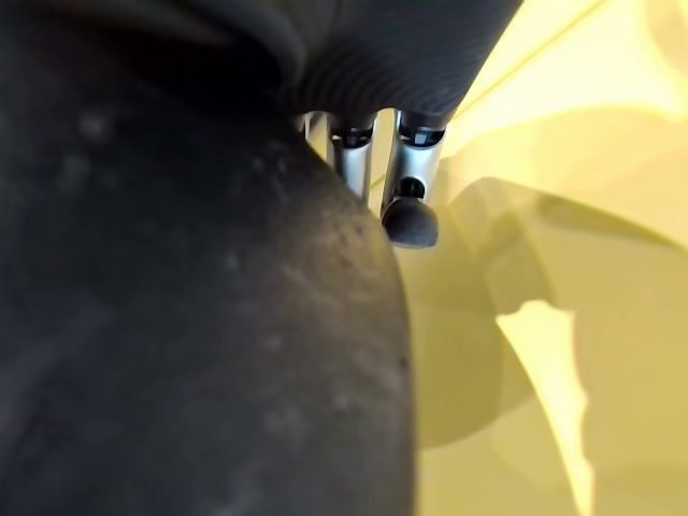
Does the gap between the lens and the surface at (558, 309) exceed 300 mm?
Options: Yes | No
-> No
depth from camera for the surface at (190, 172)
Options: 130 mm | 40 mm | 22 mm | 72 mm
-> 40 mm
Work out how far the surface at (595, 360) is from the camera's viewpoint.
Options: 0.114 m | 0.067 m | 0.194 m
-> 0.114 m
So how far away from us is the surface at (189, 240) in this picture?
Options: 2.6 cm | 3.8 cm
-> 3.8 cm
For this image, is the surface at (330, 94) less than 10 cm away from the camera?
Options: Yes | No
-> Yes
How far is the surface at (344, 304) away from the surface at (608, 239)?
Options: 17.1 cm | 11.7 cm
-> 11.7 cm
